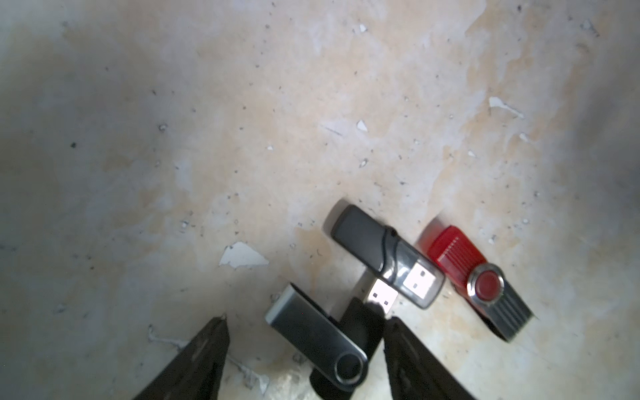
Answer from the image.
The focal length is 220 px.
<question>What left/right and up/down correction puts the red drive at (476, 277) dead ahead of the jaws in cm?</question>
<answer>Right by 7.1 cm, then up by 1.7 cm</answer>
<question>how much further forward from the gripper tips to the red drive at (476, 277)
I need it in cm.</question>
<answer>0.9 cm</answer>
